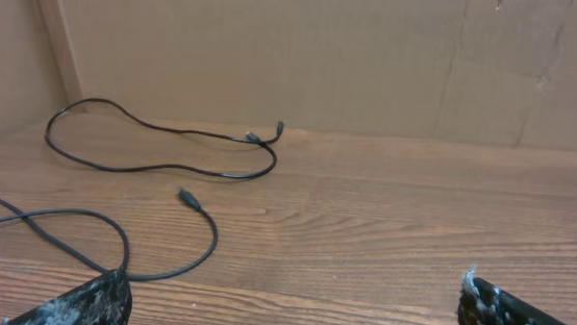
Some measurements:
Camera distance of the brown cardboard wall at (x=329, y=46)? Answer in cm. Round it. Estimated at 56 centimetres.
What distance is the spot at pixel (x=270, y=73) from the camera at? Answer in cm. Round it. Roughly 60 centimetres.
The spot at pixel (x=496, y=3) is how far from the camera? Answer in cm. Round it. Close to 50 centimetres.
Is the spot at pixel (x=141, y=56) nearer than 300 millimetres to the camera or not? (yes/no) no
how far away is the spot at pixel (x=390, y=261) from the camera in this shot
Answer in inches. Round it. Its depth is about 13 inches.
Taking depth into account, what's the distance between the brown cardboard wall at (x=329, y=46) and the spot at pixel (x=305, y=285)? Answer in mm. Approximately 400 millimetres.
